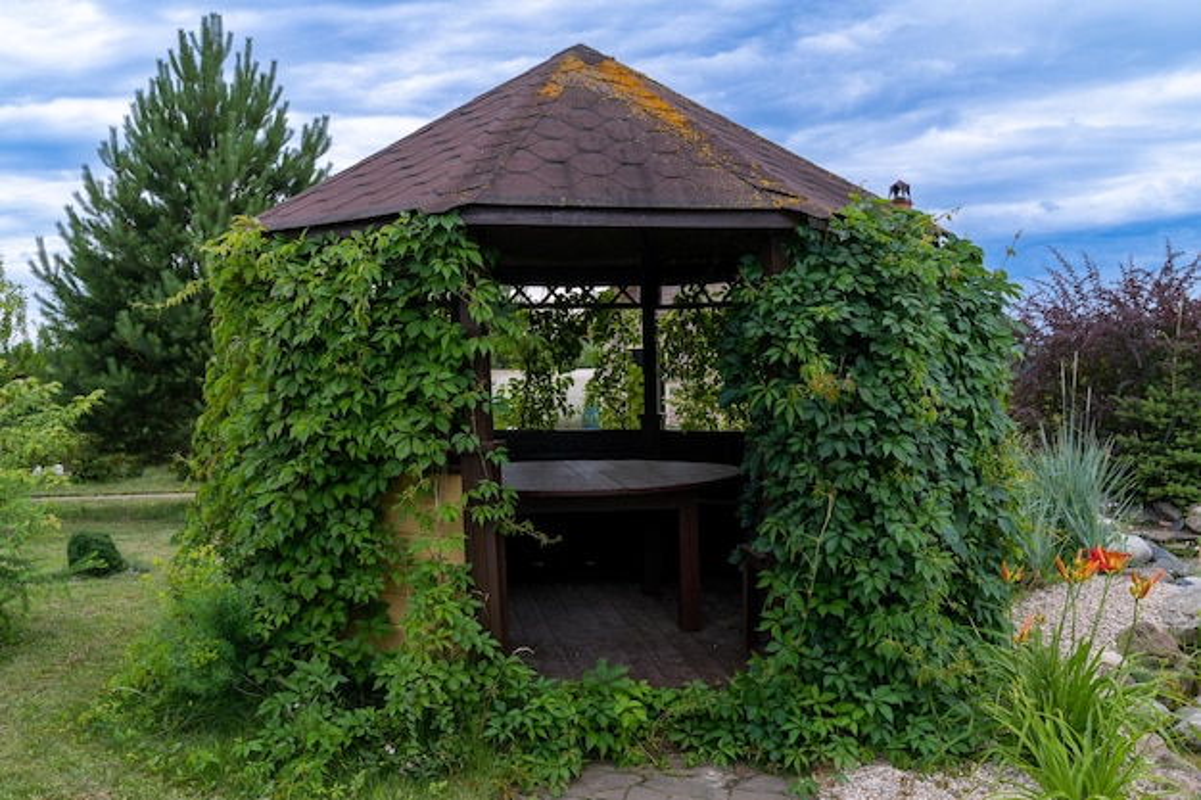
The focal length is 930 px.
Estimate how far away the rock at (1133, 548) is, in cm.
654.3
